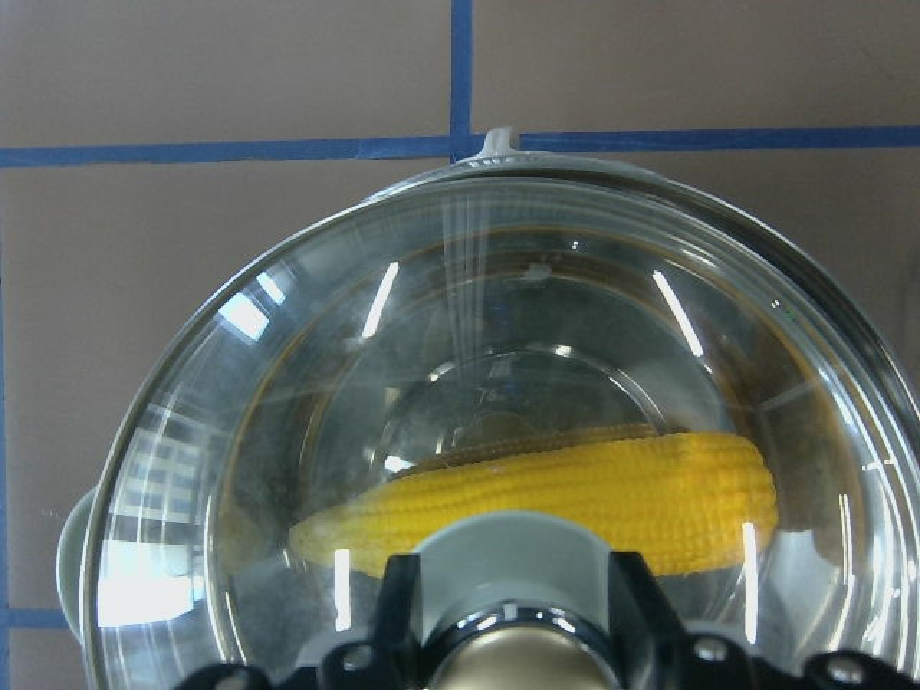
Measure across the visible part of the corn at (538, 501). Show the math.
Actual size ≈ 15.7 cm
Edge pixels: (351, 501), (775, 501)
Size in pixels = 775 - 351 = 424 px
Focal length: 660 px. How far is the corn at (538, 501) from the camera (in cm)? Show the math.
Depth = focal length × actual size / size in pixels = 660 × 15.7 / 424 = 24.4 cm
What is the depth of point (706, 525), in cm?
23.0
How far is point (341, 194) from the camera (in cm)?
32.9
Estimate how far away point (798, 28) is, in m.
0.316
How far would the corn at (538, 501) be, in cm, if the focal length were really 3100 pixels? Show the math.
Depth = focal length × actual size / size in pixels = 3100 × 15.7 / 424 = 114.8 cm
